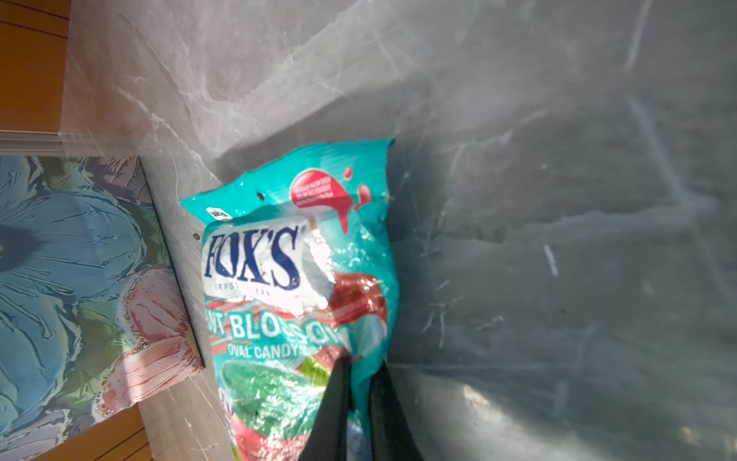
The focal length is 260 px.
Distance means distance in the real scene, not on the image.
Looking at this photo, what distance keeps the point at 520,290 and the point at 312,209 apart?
6.8cm

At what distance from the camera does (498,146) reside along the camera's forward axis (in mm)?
70

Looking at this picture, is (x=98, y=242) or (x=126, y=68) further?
(x=126, y=68)

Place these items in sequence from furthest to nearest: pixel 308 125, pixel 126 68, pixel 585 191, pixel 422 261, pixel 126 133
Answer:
pixel 126 133, pixel 126 68, pixel 308 125, pixel 422 261, pixel 585 191

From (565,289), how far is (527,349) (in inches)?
0.79

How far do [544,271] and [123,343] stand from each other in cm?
27.8

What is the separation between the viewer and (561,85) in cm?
6.0

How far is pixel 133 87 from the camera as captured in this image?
23.3cm

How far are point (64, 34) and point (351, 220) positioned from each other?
0.530 metres

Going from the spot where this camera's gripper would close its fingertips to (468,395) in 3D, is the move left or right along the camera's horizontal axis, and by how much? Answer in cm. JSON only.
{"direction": "right", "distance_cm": 3.6}

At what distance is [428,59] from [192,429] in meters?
0.446

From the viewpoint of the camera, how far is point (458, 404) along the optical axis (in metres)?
0.091

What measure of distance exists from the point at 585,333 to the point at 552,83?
5.8cm

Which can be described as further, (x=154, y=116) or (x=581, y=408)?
(x=154, y=116)

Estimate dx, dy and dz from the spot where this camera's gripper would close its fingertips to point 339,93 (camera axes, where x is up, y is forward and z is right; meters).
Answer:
(0.097, 0.003, -0.009)

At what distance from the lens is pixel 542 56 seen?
6.1 cm

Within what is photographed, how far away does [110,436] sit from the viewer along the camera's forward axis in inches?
22.38

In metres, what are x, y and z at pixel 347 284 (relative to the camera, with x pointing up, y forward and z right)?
(-0.017, 0.082, -0.004)

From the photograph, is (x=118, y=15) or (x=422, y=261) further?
(x=118, y=15)

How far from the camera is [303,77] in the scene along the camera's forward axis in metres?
0.108

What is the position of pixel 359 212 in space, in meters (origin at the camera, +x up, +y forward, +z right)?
(0.004, 0.081, 0.000)

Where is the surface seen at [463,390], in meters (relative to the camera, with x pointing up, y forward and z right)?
(-0.053, 0.089, 0.035)

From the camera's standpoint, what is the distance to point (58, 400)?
17.4 centimetres

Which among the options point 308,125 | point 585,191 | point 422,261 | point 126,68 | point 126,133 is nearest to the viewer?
point 585,191

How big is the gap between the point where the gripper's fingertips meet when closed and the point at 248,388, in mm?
48

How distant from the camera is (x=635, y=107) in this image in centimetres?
5.4

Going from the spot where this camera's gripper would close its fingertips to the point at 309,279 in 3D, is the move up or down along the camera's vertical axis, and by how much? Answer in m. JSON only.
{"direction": "up", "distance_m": 0.034}
